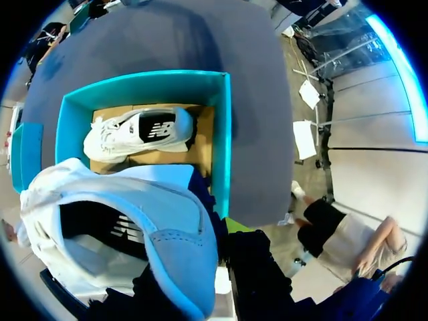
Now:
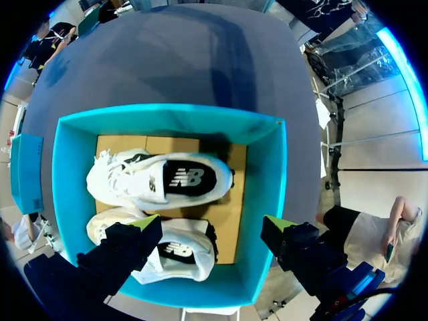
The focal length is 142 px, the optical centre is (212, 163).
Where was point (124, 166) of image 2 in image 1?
[113, 121]
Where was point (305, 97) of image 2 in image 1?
[275, 68]
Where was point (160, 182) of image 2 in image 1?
[137, 125]
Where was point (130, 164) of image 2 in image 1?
[117, 119]
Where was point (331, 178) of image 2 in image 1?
[321, 157]
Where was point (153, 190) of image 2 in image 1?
[132, 132]
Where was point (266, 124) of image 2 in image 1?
[213, 78]
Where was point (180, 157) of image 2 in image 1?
[153, 110]
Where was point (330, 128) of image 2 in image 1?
[320, 109]
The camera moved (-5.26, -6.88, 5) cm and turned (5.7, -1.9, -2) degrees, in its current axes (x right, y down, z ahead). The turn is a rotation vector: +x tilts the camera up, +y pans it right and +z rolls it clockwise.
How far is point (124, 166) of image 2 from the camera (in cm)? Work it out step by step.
Match in image 1: (113, 121)
Lens distortion: too large to triangulate
Depth by eye ≈ 18.9 cm
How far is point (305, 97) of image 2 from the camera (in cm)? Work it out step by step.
Match in image 1: (275, 68)
Lens distortion: too large to triangulate
Depth by eye ≈ 31.9 cm
